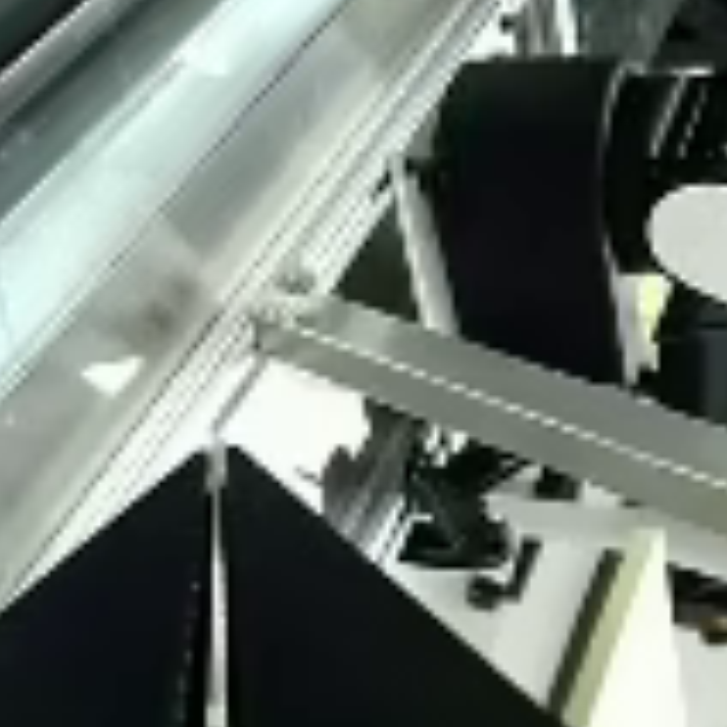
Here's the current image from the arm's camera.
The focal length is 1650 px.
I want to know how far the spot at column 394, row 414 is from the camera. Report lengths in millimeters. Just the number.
667
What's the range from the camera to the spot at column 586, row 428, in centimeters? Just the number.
47.3
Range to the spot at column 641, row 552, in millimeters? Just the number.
961
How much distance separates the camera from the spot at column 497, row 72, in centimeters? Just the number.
69.0
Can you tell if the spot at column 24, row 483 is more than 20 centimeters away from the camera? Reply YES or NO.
YES
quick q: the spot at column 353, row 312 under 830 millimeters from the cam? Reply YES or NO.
YES
